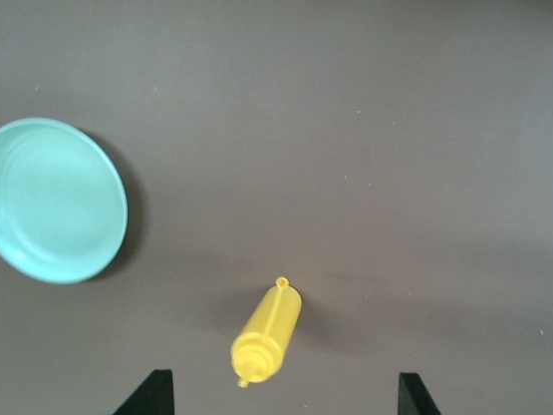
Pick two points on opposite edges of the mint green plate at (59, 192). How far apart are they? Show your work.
Real size ≈ 19.9 cm
Edges: (60, 122), (60, 282)
Apparent size = 282 − 122 = 160 px
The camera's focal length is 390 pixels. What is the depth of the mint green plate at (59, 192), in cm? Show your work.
Distance = focal length × real size ÷ apparent size = 390 × 19.9 ÷ 160 = 48.5 cm
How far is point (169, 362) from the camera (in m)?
0.527
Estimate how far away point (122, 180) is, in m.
0.475
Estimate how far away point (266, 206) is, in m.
0.464
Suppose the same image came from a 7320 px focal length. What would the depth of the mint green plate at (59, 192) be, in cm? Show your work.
Distance = focal length × real size ÷ apparent size = 7320 × 19.9 ÷ 160 = 910.4 cm
